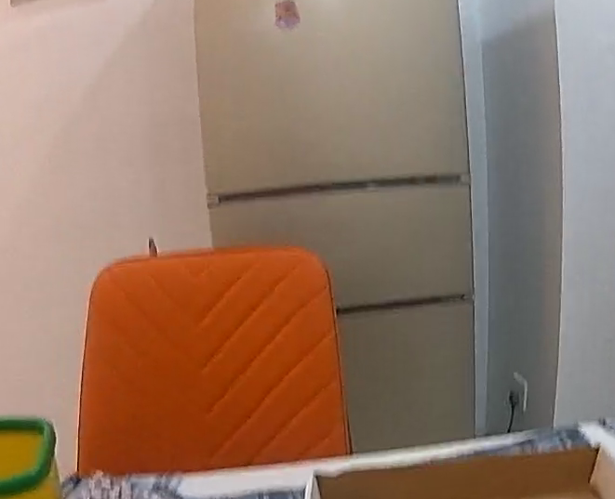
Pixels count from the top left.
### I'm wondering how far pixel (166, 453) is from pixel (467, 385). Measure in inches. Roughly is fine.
28 in

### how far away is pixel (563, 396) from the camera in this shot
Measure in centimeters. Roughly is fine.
The depth is 128 cm.

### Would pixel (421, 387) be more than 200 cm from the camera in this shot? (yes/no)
no

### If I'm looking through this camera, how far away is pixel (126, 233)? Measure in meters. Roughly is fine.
1.58 m.

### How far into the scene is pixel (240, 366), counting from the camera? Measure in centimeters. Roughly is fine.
Estimated at 70 cm.

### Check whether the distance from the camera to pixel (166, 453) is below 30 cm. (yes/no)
no

